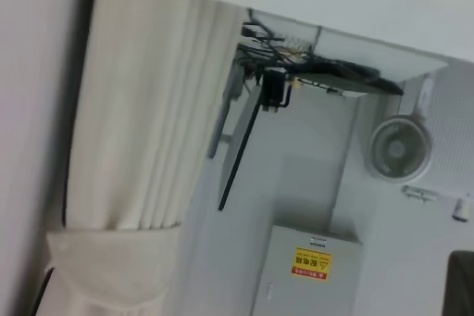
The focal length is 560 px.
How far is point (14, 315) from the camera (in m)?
0.766
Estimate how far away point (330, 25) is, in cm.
69.8
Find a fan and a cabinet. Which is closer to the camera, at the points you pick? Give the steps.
Fan: pixel (399, 148), depth ≈ 291.3 cm
Cabinet: pixel (302, 291), depth ≈ 336.0 cm
Comparison: 291.3 < 336.0
Answer: fan
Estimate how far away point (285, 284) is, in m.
3.360
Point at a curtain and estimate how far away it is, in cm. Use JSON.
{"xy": [140, 180], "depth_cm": 74.3}
